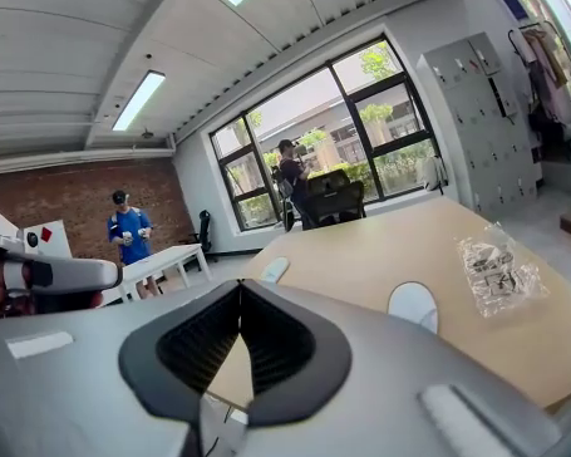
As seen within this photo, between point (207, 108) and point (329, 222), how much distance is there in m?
2.802

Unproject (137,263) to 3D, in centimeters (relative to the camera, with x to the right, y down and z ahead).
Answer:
(-144.9, 42.1, 155.9)

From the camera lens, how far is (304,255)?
85.9cm

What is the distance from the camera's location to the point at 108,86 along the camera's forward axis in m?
1.003

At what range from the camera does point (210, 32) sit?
1.139m

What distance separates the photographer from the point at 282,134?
9.271ft

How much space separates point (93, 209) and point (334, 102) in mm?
4124

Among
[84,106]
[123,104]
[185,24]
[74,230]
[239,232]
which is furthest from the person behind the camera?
[239,232]

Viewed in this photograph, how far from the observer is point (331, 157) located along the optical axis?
8.889ft

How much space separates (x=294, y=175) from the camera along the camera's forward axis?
7.198ft

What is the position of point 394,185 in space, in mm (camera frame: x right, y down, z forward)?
(1571, -549, 2542)

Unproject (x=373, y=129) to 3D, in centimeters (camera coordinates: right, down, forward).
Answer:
(127.5, -129.2, 233.5)

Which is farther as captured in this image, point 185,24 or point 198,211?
point 198,211

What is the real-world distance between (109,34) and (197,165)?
2719mm

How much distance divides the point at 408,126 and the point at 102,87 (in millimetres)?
3891

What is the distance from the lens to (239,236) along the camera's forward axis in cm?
342.0

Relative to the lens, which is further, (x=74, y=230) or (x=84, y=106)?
(x=74, y=230)

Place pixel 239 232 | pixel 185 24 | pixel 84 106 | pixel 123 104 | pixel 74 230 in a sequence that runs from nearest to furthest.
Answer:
pixel 185 24, pixel 84 106, pixel 123 104, pixel 74 230, pixel 239 232

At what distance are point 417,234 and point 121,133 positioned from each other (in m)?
3.889

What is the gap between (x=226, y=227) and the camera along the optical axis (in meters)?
3.472

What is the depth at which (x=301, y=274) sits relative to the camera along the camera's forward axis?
0.702 meters

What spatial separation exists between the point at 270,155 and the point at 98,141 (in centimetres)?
309.2

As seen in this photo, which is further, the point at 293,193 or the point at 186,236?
the point at 186,236
